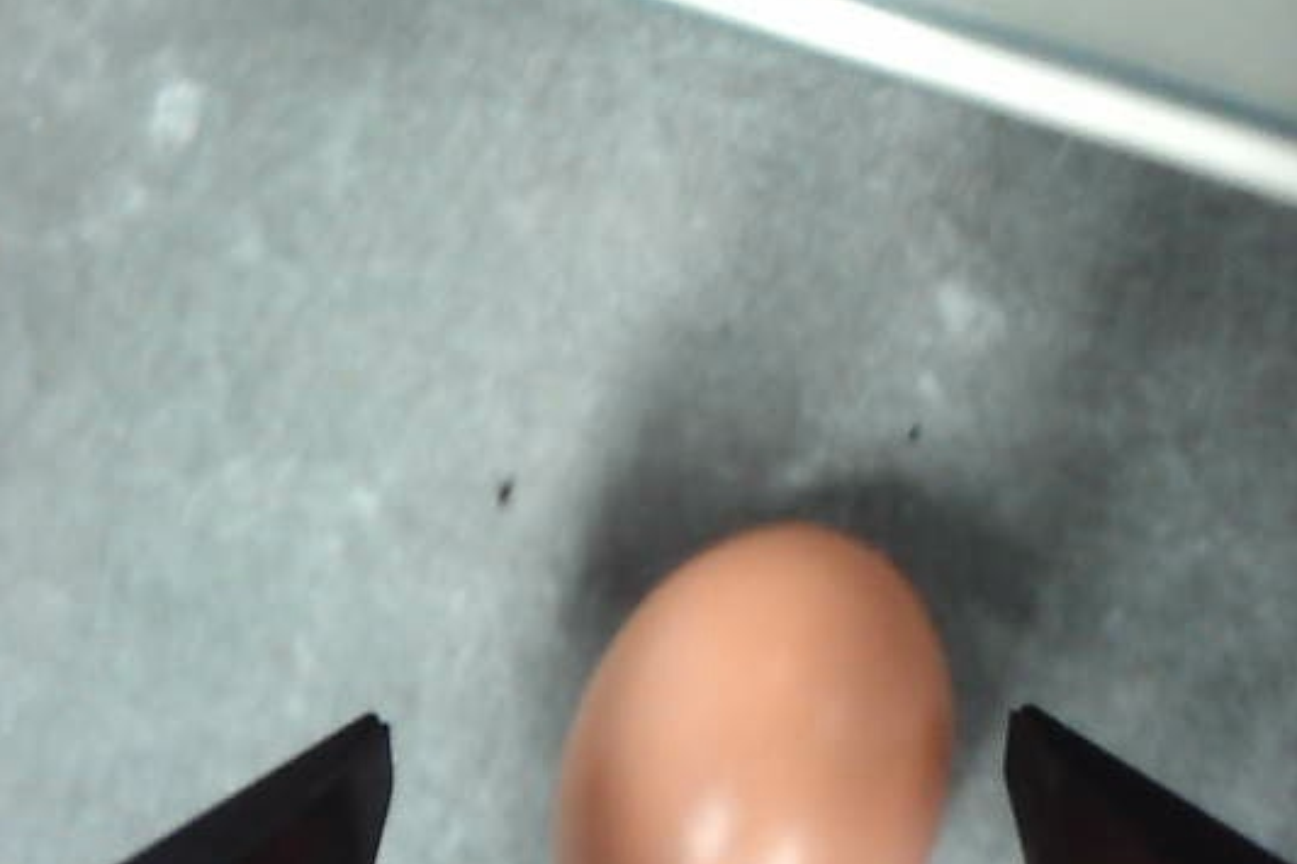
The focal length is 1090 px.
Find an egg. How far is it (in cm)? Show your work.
Position in the image: (758, 787)
Edges: (570, 726), (930, 853)
Size in the image = √((930 - 570)² + (853 - 726)²) = 382 px
Physical size ≈ 4.2 cm
Depth = focal length · physical size / size in the image = 1090 · 4.2 / 382 = 12.0 cm
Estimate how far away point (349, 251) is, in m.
0.160
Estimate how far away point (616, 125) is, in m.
0.154
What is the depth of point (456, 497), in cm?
15.5
